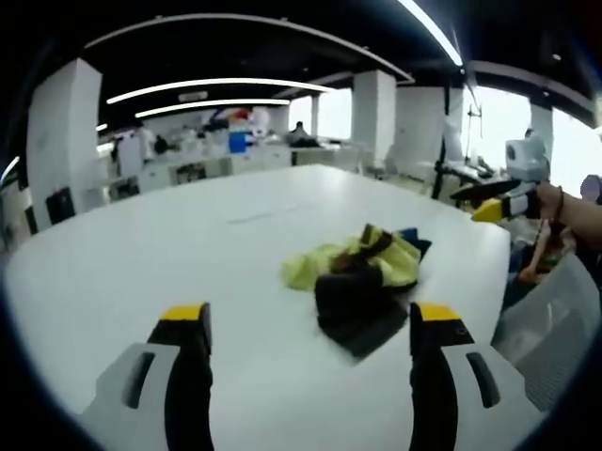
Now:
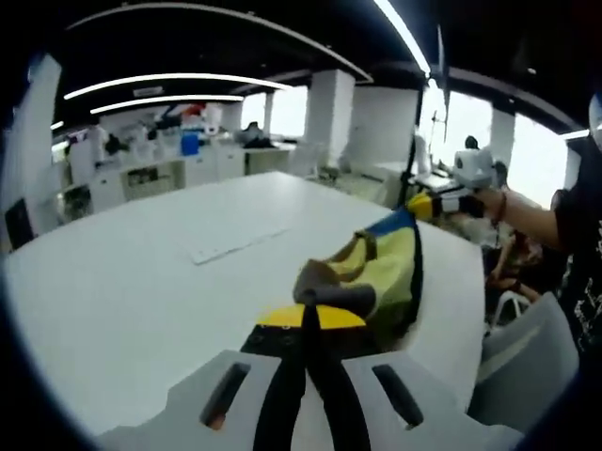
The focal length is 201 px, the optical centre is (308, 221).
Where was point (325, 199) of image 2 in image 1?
[360, 185]
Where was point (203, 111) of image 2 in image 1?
[250, 114]
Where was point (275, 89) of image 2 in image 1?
[319, 92]
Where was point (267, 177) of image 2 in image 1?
[309, 167]
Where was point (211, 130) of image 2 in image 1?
[258, 132]
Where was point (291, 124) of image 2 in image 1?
[337, 126]
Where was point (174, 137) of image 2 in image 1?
[222, 137]
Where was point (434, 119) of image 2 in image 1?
[470, 114]
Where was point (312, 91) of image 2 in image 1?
[355, 93]
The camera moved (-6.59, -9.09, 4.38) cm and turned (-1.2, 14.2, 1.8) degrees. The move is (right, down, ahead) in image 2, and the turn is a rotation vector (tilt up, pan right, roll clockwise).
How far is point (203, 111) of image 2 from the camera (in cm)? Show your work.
Same point in image 1: (250, 114)
Lens distortion: too large to triangulate
Estimated depth ~ 482.5 cm
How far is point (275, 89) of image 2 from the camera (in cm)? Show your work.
Same point in image 1: (319, 92)
Lens distortion: too large to triangulate
Estimated depth ~ 513.8 cm
